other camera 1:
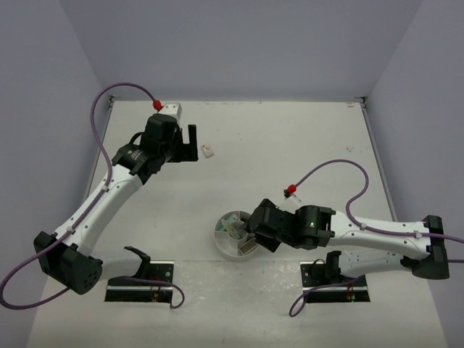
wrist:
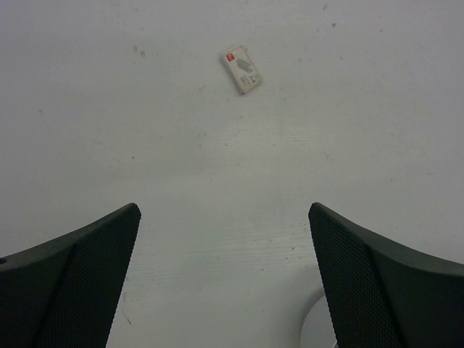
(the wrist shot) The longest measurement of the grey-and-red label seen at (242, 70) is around 6 centimeters.
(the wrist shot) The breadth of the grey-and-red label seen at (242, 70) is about 3 centimeters.
